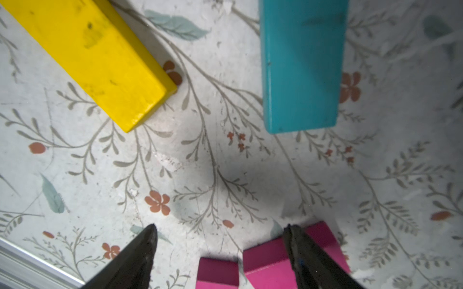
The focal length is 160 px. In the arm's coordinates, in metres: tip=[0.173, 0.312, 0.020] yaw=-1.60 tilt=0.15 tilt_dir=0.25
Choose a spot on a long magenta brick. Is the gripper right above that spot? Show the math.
Long magenta brick: pixel (268, 257)
Spot straight below the gripper: (227, 217)
Gap right in the picture: about 0.027 m
Gap up in the picture: about -0.021 m
Picture right, in the arm's axes = (cos(yaw), sin(yaw)) = (cos(-1.60), sin(-1.60)) = (-0.029, -1.000)
Picture up, in the arm's axes = (-sin(yaw), cos(yaw)) = (1.000, -0.029)
Move = gap right * picture right + gap up * picture up = 0.027 * (-0.029, -1.000) + (-0.021) * (1.000, -0.029) = (-0.022, -0.026) m
Target = tip + move = (0.173, 0.312) + (-0.022, -0.026) = (0.151, 0.286) m
Distance to move = sqrt((-0.022)^2 + (-0.026)^2) = 0.034 m
Lined up (within 0.02 m)? 0.034 >= 0.02, so no
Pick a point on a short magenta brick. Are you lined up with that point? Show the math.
Short magenta brick: pixel (216, 272)
Spot straight below the gripper: (227, 217)
Gap right in the picture: about -0.007 m
Gap up in the picture: about -0.040 m
Picture right, in the arm's axes = (cos(yaw), sin(yaw)) = (cos(-1.60), sin(-1.60)) = (-0.029, -1.000)
Picture up, in the arm's axes = (-sin(yaw), cos(yaw)) = (1.000, -0.029)
Move = gap right * picture right + gap up * picture up = -0.007 * (-0.029, -1.000) + (-0.040) * (1.000, -0.029) = (-0.040, 0.008) m
Target = tip + move = (0.173, 0.312) + (-0.040, 0.008) = (0.133, 0.320) m
Distance to move = sqrt((-0.040)^2 + 0.008^2) = 0.041 m
Lined up (within 0.02 m)? 0.041 >= 0.02, so no
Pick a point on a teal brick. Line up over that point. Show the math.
Teal brick: pixel (300, 64)
Spot straight below the gripper: (227, 217)
Gap right in the picture: about 0.028 m
Gap up in the picture: about 0.085 m
Picture right, in the arm's axes = (cos(yaw), sin(yaw)) = (cos(-1.60), sin(-1.60)) = (-0.029, -1.000)
Picture up, in the arm's axes = (-sin(yaw), cos(yaw)) = (1.000, -0.029)
Move = gap right * picture right + gap up * picture up = 0.028 * (-0.029, -1.000) + 0.085 * (1.000, -0.029) = (0.084, -0.030) m
Target = tip + move = (0.173, 0.312) + (0.084, -0.030) = (0.257, 0.282) m
Distance to move = sqrt(0.084^2 + (-0.030)^2) = 0.089 m
Lined up before the move (within 0.02 m)? 0.089 >= 0.02, so no
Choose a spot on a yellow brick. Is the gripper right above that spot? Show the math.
Yellow brick: pixel (95, 57)
Spot straight below the gripper: (227, 217)
Gap right in the picture: about -0.054 m
Gap up in the picture: about 0.087 m
Picture right, in the arm's axes = (cos(yaw), sin(yaw)) = (cos(-1.60), sin(-1.60)) = (-0.029, -1.000)
Picture up, in the arm's axes = (-sin(yaw), cos(yaw)) = (1.000, -0.029)
Move = gap right * picture right + gap up * picture up = -0.054 * (-0.029, -1.000) + 0.087 * (1.000, -0.029) = (0.089, 0.051) m
Target = tip + move = (0.173, 0.312) + (0.089, 0.051) = (0.262, 0.363) m
Distance to move = sqrt(0.089^2 + 0.051^2) = 0.103 m
Lined up (within 0.02 m)? 0.103 >= 0.02, so no
